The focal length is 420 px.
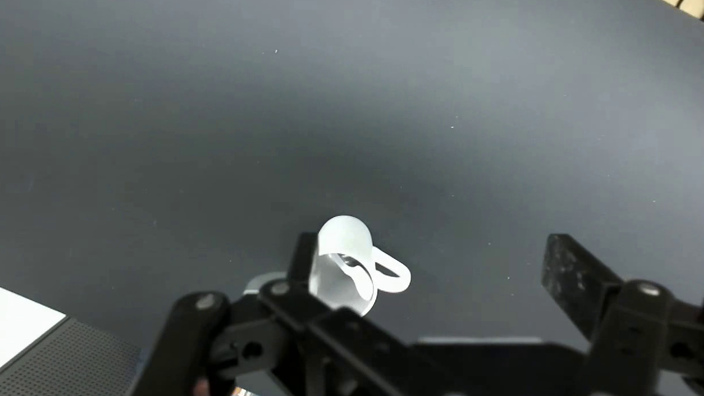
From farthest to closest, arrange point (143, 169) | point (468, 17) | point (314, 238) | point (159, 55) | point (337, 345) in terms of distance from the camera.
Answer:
1. point (143, 169)
2. point (159, 55)
3. point (468, 17)
4. point (314, 238)
5. point (337, 345)

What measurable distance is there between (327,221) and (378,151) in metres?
0.11

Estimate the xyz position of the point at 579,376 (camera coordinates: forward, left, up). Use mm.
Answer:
(75, -41, -32)

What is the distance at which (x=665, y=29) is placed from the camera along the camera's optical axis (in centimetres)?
45.8

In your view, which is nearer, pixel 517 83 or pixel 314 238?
pixel 314 238

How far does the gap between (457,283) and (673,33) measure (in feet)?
1.24

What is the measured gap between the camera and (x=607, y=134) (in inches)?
19.50

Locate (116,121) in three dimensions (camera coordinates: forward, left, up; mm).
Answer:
(529, 295, 96)

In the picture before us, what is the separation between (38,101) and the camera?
1.730 ft

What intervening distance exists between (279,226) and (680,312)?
0.48 m

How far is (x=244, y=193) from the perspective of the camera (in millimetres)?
545

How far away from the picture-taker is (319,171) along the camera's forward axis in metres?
0.53

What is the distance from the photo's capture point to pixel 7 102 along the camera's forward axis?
0.53 metres

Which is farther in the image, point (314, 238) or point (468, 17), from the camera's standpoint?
point (468, 17)

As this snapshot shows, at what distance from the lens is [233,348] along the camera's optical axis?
0.365ft

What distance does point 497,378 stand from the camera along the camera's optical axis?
0.09 m

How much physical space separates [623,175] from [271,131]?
1.418 feet
